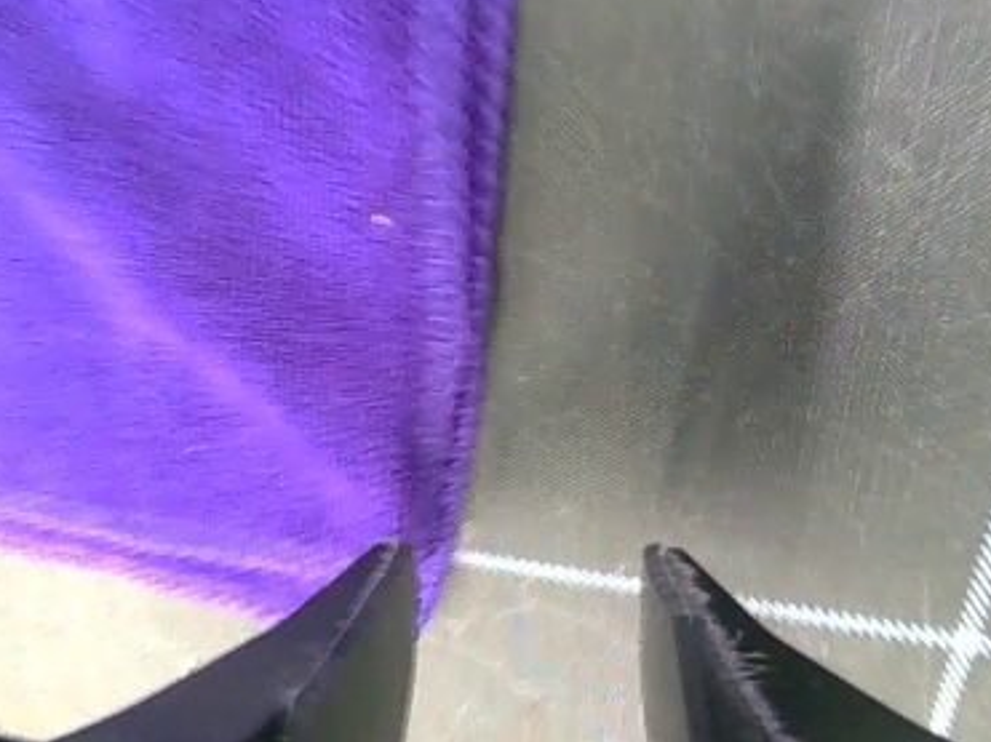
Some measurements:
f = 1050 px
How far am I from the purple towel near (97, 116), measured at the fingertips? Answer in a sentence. It measures 8.6 centimetres.
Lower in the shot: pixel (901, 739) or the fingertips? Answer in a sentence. Pixel (901, 739) is lower in the shot.
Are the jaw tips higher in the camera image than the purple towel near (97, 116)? No.
